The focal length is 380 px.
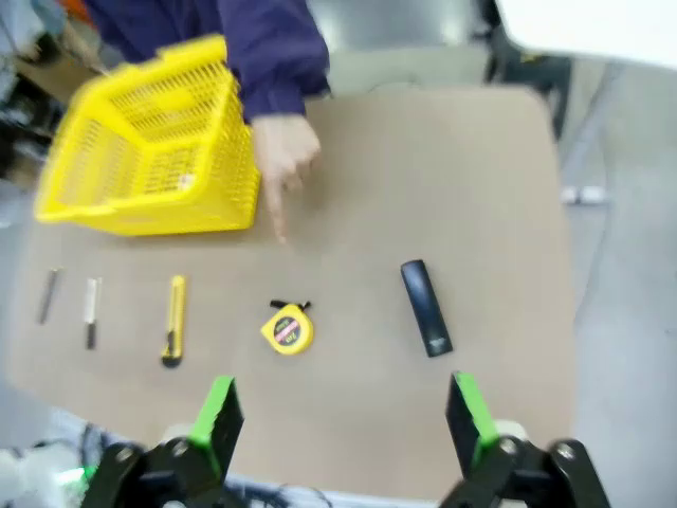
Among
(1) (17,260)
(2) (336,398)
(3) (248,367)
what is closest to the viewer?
(2) (336,398)

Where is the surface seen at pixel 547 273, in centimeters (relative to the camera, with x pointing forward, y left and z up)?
(44.5, -26.9, -1.1)

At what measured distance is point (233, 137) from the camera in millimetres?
475

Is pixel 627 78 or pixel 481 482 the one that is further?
pixel 627 78

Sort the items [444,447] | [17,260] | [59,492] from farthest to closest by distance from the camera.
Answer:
[17,260], [59,492], [444,447]

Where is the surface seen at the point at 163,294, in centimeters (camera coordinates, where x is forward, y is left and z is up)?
(59.0, 28.9, -5.0)

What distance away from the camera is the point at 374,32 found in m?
1.83

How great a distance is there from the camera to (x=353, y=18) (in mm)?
1911

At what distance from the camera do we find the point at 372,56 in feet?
5.83

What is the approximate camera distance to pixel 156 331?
0.57m

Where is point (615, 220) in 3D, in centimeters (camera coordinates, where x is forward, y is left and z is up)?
(123.6, -109.1, 17.4)

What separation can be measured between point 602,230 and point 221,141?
4.649ft

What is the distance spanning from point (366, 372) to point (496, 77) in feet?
4.52

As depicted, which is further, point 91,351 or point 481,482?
point 91,351

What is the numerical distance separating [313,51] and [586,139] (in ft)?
2.99

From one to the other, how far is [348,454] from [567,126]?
1593 millimetres

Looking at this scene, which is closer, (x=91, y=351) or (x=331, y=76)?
(x=91, y=351)

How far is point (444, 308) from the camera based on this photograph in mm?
470

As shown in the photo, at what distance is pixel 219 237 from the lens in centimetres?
58.8

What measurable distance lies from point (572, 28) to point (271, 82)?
602 millimetres

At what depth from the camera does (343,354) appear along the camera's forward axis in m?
0.49

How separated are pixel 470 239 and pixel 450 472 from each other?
29.9 cm

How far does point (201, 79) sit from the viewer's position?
52.3 cm
